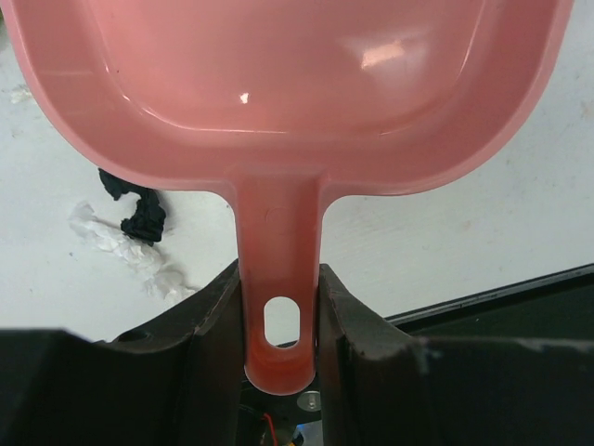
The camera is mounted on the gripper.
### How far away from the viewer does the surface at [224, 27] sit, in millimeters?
approximately 113 mm

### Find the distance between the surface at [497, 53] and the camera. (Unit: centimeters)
approximately 10.2 cm

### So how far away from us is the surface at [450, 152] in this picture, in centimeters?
approximately 10.6 cm

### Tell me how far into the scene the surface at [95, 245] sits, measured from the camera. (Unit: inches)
approximately 11.3 in

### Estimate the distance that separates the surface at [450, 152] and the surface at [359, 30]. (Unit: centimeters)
approximately 4.8 cm

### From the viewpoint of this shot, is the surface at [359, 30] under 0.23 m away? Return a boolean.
true

